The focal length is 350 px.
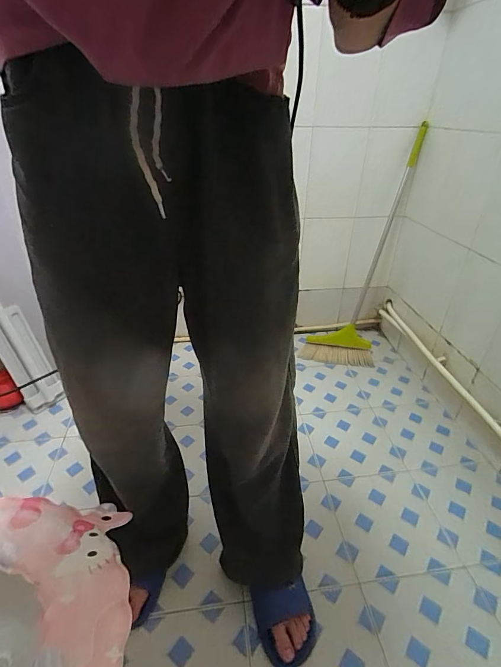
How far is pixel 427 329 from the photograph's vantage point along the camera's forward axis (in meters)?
1.284

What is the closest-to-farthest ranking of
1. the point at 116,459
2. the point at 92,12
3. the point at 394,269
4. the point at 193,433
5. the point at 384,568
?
the point at 92,12
the point at 116,459
the point at 384,568
the point at 193,433
the point at 394,269

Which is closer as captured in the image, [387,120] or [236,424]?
[236,424]

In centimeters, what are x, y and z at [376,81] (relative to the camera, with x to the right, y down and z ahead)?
(42.8, -85.4, 118.8)

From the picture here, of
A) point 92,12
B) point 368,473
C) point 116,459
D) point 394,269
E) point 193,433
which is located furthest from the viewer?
point 394,269

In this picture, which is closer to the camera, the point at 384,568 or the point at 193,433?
the point at 384,568

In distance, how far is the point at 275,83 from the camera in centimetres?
40.4

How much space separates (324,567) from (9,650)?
1.942 ft

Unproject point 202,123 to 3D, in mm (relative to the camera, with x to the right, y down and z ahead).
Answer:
(-53, -231, 385)

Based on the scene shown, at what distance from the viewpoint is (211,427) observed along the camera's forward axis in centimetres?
69.3

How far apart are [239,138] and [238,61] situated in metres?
0.107

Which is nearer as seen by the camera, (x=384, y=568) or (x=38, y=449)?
(x=384, y=568)

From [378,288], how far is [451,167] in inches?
23.72

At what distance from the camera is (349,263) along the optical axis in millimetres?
1429

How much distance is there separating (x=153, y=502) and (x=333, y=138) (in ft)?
4.333

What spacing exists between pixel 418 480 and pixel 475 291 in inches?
22.74

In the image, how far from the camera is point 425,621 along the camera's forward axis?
0.715 metres

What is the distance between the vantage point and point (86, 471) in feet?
3.252

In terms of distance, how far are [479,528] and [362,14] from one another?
1062mm

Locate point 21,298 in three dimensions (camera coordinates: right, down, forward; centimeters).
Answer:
(-70.4, -10.7, 108.1)

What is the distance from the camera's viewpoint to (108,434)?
54.4cm

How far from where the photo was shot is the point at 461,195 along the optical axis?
1076 millimetres

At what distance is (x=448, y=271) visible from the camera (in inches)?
46.53
